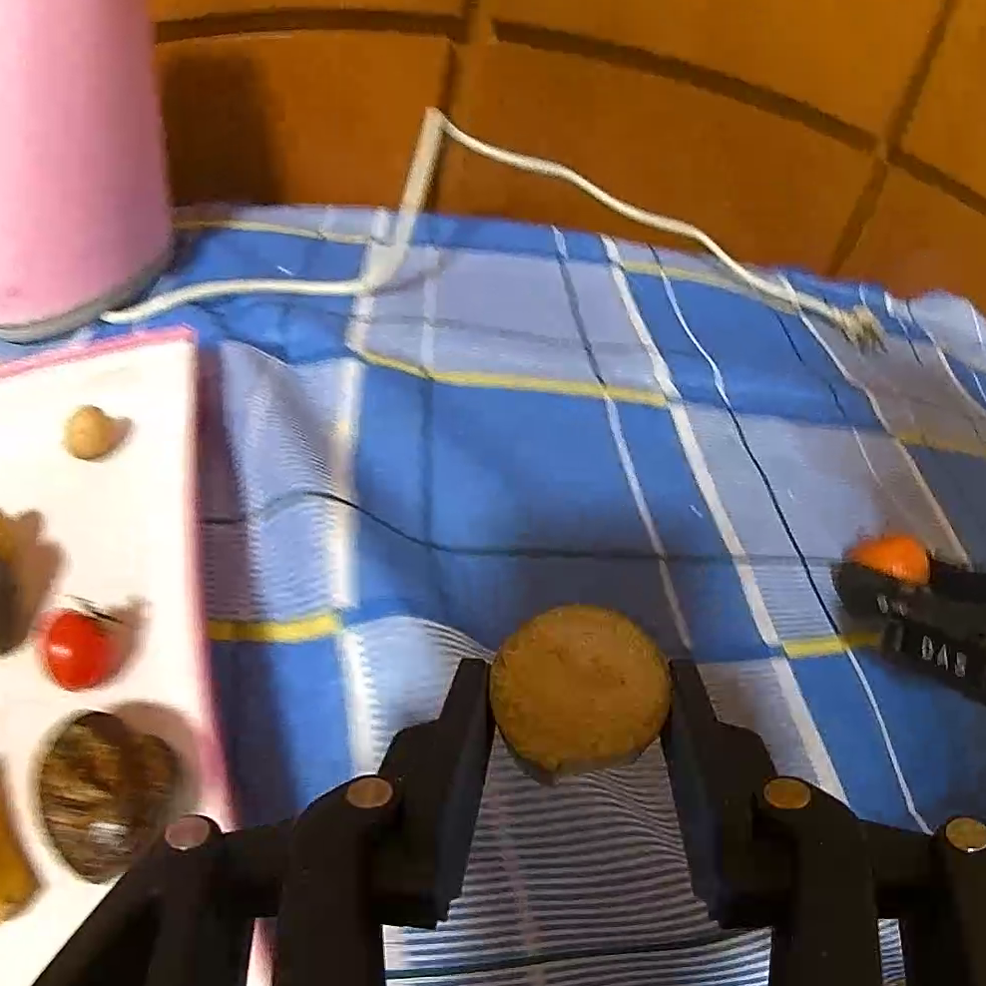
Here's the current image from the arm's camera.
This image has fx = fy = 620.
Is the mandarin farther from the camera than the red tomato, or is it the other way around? the mandarin
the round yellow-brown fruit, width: 3.4 cm
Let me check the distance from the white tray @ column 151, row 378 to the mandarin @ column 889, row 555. 34.2 cm
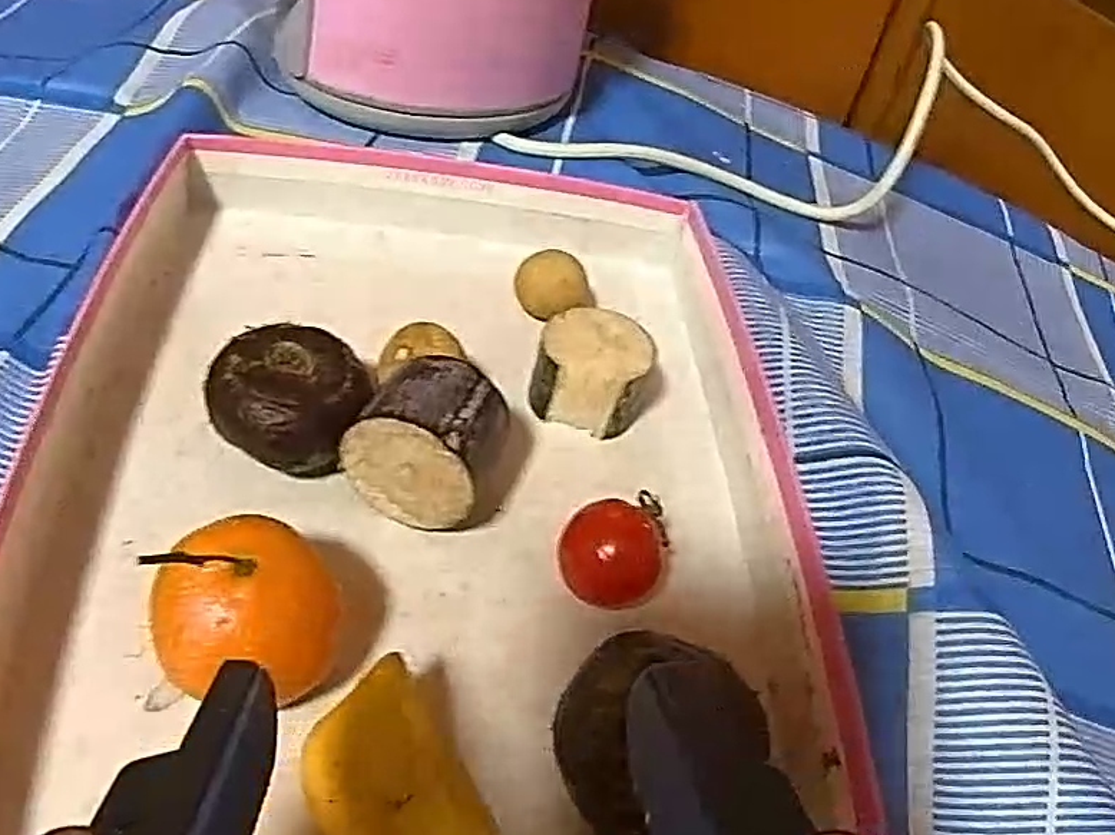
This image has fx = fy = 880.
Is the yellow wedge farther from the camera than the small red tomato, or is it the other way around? the small red tomato
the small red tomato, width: 2.7 cm
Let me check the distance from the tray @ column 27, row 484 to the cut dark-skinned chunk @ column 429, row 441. 9.2 cm
